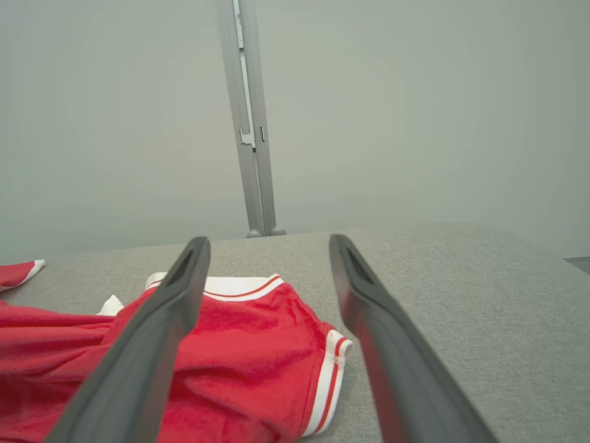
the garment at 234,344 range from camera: 0.235m.
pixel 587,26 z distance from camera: 0.668m.
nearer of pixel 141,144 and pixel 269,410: Pixel 269,410.
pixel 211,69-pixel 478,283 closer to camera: Pixel 478,283.
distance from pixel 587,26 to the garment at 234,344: 0.943m.
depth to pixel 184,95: 0.662m.
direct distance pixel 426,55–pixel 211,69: 0.464m.
